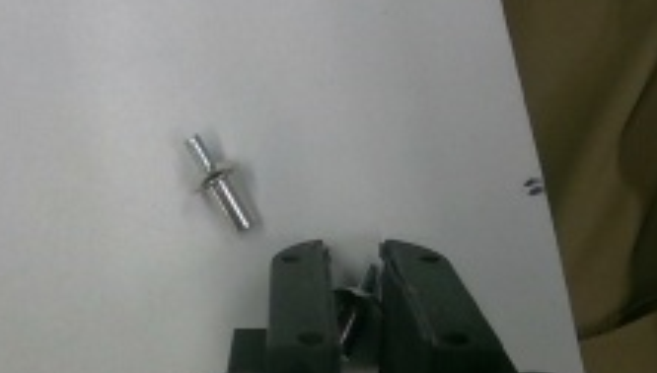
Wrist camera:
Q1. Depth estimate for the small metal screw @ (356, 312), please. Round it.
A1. around 10 cm

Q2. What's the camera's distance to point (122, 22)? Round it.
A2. around 11 cm

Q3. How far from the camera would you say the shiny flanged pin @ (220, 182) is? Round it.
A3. around 11 cm

